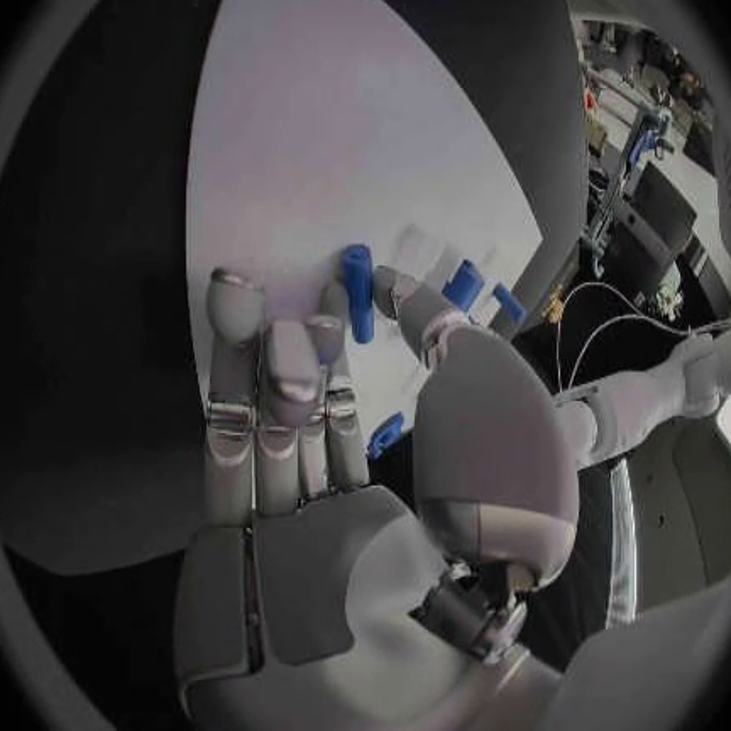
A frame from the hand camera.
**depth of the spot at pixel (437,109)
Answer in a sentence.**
In camera coordinates, the spot at pixel (437,109) has a depth of 0.080 metres.

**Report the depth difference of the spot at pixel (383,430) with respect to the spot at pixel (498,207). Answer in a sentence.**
Compared with the spot at pixel (498,207), the spot at pixel (383,430) is farther from the lens by 0.176 metres.

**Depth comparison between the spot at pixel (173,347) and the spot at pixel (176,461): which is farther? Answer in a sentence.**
Of the spot at pixel (173,347) and the spot at pixel (176,461), the camera is farther from the spot at pixel (176,461).

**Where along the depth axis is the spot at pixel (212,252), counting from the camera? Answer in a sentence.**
In camera coordinates, the spot at pixel (212,252) has a depth of 0.074 metres.

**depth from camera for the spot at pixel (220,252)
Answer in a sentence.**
The spot at pixel (220,252) has a depth from the camera of 0.076 metres.

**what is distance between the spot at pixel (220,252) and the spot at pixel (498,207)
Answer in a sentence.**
The spot at pixel (220,252) and the spot at pixel (498,207) sit about 0.200 metres from each other.

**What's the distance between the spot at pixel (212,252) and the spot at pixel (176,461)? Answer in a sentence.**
distance from the spot at pixel (212,252) to the spot at pixel (176,461) is roughly 0.138 metres

